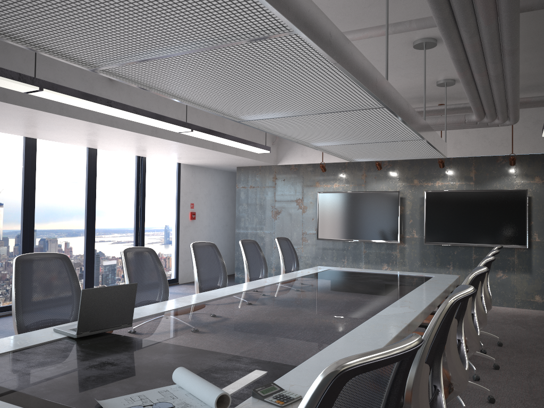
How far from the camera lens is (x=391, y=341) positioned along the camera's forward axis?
2.71 m

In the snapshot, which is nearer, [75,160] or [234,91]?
[234,91]

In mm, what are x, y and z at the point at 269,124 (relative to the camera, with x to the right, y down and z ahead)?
(-27, -747, 4402)

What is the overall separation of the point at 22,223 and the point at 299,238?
5031mm

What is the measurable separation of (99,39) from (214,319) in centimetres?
188

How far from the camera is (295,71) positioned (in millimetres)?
2816

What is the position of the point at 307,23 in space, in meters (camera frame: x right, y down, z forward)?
(0.17, -0.84, 2.21)

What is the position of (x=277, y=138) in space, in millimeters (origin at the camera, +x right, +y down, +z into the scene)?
(103, -1334, 9658)

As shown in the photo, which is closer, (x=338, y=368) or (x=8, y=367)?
(x=338, y=368)

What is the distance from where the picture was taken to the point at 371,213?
881 centimetres

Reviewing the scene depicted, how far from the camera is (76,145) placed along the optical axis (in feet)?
25.5

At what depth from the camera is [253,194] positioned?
1015 cm

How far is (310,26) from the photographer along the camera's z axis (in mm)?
2241

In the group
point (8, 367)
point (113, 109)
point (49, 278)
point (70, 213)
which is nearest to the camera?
point (8, 367)

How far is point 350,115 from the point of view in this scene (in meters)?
3.97

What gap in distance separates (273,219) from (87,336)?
7308 millimetres

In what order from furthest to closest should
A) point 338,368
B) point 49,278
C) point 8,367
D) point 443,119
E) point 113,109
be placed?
point 443,119
point 113,109
point 49,278
point 8,367
point 338,368

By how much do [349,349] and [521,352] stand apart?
365cm

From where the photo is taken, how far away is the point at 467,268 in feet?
26.7

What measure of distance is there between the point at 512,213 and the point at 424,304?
15.6ft

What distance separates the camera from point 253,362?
2.26 metres

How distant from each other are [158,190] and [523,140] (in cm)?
669

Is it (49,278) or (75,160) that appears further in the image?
(75,160)
